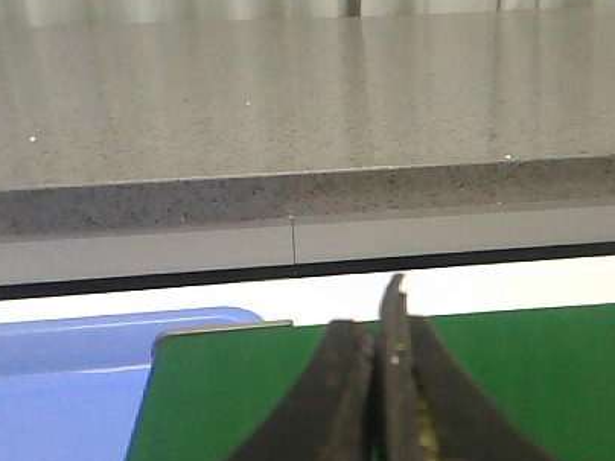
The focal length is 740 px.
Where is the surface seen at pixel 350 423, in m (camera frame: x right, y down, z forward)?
(0.005, 0.022, 0.087)

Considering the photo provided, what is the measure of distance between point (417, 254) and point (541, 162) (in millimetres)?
127

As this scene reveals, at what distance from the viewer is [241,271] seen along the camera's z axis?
631mm

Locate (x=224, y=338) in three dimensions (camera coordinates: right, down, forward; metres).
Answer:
(-0.047, 0.061, 0.434)

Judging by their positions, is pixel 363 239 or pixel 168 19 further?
pixel 168 19

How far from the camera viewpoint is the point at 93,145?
0.660 m

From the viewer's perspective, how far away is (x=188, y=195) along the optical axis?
587mm

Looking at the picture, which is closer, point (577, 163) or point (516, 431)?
point (516, 431)

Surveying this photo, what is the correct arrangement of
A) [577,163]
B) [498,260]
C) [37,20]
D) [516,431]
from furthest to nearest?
[37,20], [498,260], [577,163], [516,431]

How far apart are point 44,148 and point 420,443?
631 mm

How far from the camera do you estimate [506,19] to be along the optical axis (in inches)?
42.38

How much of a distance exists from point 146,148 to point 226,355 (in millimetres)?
278

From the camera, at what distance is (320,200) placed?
0.592m

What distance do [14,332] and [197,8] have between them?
725 mm

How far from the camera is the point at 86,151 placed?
0.645 m

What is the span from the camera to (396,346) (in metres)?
0.105

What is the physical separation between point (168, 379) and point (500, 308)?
0.883 feet

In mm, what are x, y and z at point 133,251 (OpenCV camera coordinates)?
(-139, 17, 617)

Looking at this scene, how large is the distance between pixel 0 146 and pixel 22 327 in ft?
0.686

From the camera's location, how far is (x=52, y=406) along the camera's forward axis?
1.635ft

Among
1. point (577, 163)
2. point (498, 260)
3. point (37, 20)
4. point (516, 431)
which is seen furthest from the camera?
point (37, 20)

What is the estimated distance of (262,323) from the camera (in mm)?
445

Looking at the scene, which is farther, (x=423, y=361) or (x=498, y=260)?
(x=498, y=260)
